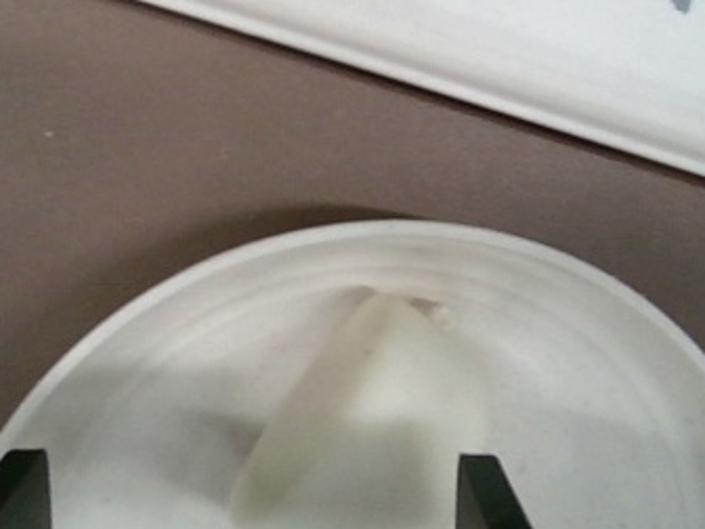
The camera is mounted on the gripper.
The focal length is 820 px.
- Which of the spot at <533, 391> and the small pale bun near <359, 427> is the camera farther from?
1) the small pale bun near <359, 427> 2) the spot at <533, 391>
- 2
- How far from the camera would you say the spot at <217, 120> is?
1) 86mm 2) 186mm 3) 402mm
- 2
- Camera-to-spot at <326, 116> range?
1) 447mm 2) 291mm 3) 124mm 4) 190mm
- 4
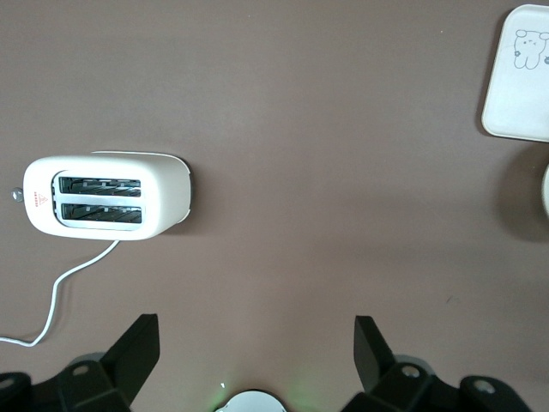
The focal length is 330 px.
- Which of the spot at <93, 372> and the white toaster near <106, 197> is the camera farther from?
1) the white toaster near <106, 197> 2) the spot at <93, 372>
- 1
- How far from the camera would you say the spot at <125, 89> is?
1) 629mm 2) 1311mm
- 1
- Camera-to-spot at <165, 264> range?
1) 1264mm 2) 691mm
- 2
